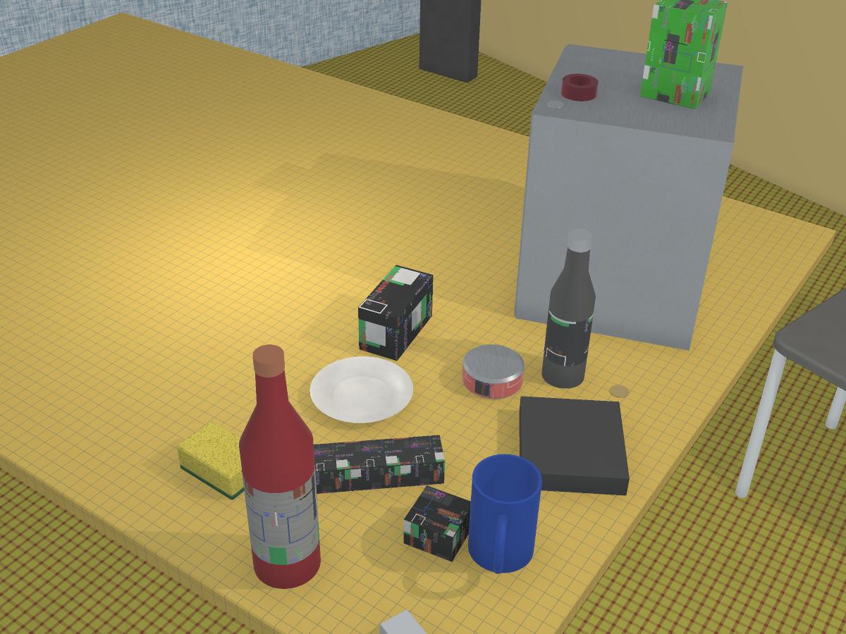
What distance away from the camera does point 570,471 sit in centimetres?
124.9

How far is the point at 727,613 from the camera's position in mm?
2146

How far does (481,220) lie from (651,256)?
0.43m

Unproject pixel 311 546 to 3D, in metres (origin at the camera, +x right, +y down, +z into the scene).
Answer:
(-0.122, 0.250, 1.120)

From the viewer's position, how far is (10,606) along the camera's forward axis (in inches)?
83.88

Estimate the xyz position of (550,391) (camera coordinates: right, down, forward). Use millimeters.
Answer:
(177, 103, 1418)

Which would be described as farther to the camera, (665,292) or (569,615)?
(665,292)

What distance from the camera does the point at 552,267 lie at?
4.868 ft

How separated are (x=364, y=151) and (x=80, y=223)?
0.55 meters

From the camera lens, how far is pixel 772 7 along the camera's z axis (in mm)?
3409

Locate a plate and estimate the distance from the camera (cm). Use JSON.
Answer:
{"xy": [361, 389], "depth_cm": 140.7}

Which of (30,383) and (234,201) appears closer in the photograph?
(30,383)

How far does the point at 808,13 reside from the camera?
3.32 meters

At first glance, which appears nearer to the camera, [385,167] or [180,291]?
[180,291]

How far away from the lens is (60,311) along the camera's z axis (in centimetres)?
154.8

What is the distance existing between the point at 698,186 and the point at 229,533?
73.9 cm

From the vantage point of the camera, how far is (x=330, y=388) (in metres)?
1.40

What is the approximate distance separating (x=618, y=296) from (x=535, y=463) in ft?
1.10
